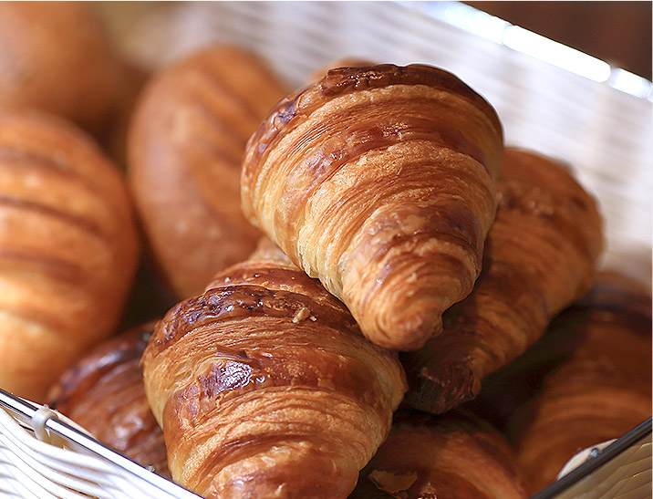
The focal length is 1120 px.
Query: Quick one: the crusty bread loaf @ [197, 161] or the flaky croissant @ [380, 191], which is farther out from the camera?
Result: The crusty bread loaf is farther.
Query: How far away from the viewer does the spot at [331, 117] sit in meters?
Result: About 0.321 metres from the camera.
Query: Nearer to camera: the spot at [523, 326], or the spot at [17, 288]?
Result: Should be the spot at [523, 326].
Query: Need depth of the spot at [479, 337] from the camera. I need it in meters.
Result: It's roughly 0.345 metres from the lens.
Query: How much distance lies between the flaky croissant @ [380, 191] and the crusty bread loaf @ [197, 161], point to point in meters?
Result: It comes to 0.187 metres.
